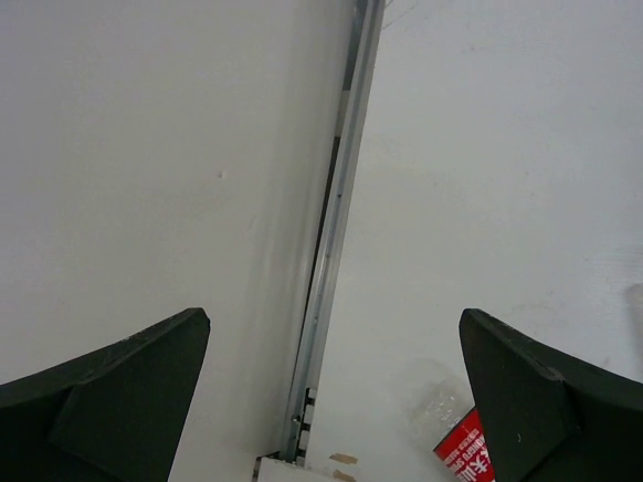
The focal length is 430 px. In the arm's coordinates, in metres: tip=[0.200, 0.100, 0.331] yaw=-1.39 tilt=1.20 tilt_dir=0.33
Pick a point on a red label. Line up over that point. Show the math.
Red label: pixel (462, 450)
Going straight down, the gripper lands at: (465, 369)
Offset right in the image: about 0.000 m
Offset up in the image: about -0.071 m
Image right, in the arm's axes = (cos(yaw), sin(yaw)) = (cos(-1.39), sin(-1.39)) = (0.180, -0.984)
Image up, in the arm's axes = (-sin(yaw), cos(yaw)) = (0.984, 0.180)
Move = offset right * image right + offset up * image up = 0.000 * (0.180, -0.984) + (-0.071) * (0.984, 0.180) = (-0.070, -0.013) m
Goal = tip + move = (0.200, 0.100) + (-0.070, -0.013) = (0.130, 0.087) m
Length of the move = sqrt((-0.070)^2 + (-0.013)^2) = 0.071 m
Lined up to begin with (within 0.02 m)? 0.071 >= 0.02, so no
